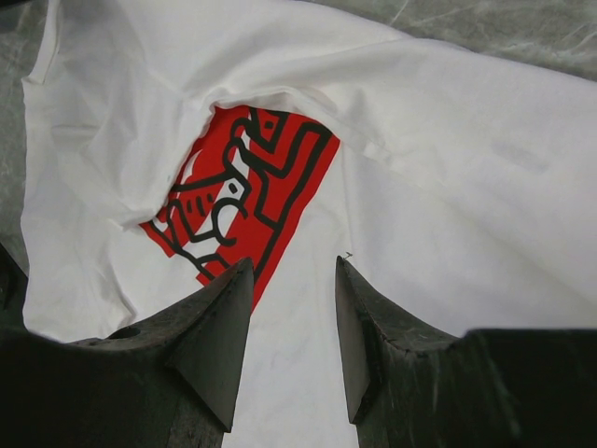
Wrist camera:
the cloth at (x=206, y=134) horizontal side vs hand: left
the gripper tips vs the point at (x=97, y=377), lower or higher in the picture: higher
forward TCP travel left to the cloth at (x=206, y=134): 18.5 centimeters
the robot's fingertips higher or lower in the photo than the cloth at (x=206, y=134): lower
